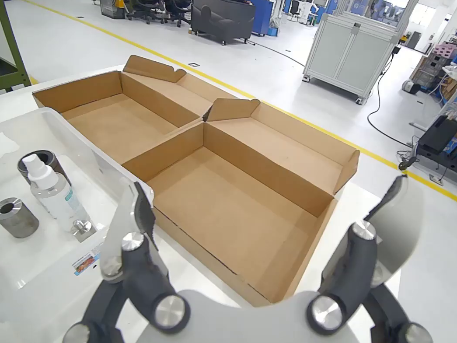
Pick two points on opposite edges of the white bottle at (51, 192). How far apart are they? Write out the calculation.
Actual size ≈ 4.3 cm
Edges: (40, 202), (66, 180)
Size in pixels = sqrt((66 - 40)^2 + (202 - 180)^2) = 34 px
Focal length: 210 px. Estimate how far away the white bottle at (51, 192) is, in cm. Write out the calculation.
Depth = focal length * actual size / size in pixels = 210 * 4.3 / 34 = 26.6 cm
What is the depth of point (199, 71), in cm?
234.2
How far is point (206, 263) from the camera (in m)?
0.306
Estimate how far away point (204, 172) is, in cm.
44.9
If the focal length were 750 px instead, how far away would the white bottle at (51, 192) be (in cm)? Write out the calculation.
Depth = focal length * actual size / size in pixels = 750 * 4.3 / 34 = 94.9 cm
